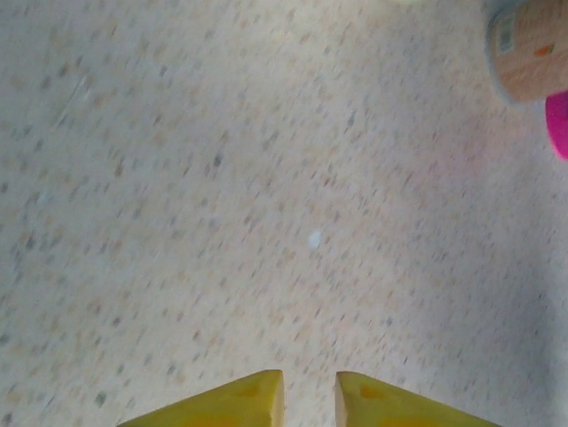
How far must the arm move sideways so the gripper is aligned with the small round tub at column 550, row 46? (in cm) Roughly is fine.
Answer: right 17 centimetres
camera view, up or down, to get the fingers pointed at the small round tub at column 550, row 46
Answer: up
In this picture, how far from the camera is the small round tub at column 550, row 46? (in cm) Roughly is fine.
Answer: 27 centimetres
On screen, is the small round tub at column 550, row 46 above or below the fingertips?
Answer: above
